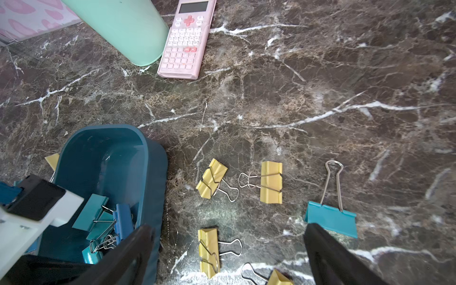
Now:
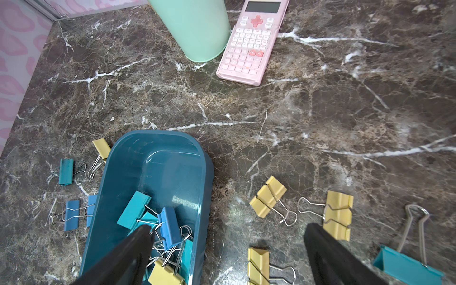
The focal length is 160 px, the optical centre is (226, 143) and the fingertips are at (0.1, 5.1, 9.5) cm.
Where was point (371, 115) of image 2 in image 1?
[292, 89]
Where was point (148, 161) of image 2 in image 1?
[102, 164]
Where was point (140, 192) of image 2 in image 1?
[97, 195]
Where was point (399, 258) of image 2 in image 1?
[321, 209]
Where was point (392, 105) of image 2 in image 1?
[308, 78]
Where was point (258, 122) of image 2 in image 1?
[200, 112]
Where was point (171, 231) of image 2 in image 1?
[123, 225]
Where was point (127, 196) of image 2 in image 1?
[85, 201]
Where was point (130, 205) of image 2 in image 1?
[86, 207]
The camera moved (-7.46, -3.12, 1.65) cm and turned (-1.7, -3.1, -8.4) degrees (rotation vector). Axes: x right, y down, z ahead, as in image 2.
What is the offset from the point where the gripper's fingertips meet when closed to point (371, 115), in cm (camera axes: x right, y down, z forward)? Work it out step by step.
In image 1: (292, 89)
Lens distortion: small
Without the rotation = (292, 89) rotated by (1.7, 3.1, 8.4) degrees = (311, 93)
Shift in x = 311 - 371 = -60 px
Pixels from centre = 311 - 226 = 85 px
Depth = (focal length · move right - pixels from centre · move ahead) / shift = (160 · (-7.46) - 85 · 1.65) / (-60) = (-1193.6 - 140.25) / (-60) = -1333.85 / (-60) = 22.2 cm
Right of the camera ≈ 20.2 cm
Down from the camera ≈ -3.6 cm
Offset = (right, down, depth) - fingertips = (20.2, -3.6, 22.2) - (0.1, 5.1, 9.5) = (20.1, -8.7, 12.7) cm
Between the fingers? no
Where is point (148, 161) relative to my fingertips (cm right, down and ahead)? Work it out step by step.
In image 1: (102, 164)
Lens distortion: small
Without the rotation = (102, 164) rotated by (1.7, 3.1, 8.4) degrees = (114, 142)
Shift in x = 114 - 148 = -34 px
Pixels from centre = 114 - 226 = -112 px
Depth = (focal length · move right - pixels from centre · move ahead) / shift = (160 · (-7.46) - (-112) · 1.65) / (-34) = (-1193.6 - (-184.8)) / (-34) = -1008.8 / (-34) = 29.7 cm
Right of the camera ≈ -14.5 cm
Down from the camera ≈ 3.1 cm
Offset = (right, down, depth) - fingertips = (-14.5, 3.1, 29.7) - (0.1, 5.1, 9.5) = (-14.6, -2.0, 20.2) cm
Between the fingers? no
